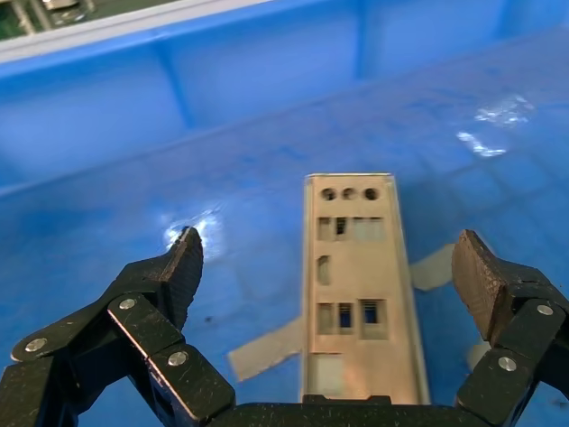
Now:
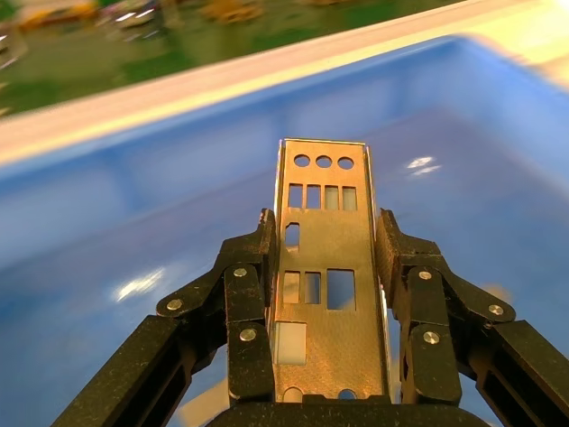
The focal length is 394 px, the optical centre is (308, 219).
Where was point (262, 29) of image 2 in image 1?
out of view
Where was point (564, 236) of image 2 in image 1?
out of view
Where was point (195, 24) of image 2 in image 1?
out of view
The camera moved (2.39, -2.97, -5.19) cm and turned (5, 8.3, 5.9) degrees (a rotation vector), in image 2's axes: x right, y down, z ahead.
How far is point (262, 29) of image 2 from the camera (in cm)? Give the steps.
Same point in image 1: out of view, so can't triangulate
Depth by eye ≈ 275.0 cm
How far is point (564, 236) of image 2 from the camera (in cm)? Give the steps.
Same point in image 1: out of view, so can't triangulate
Depth by eye ≈ 31.7 cm
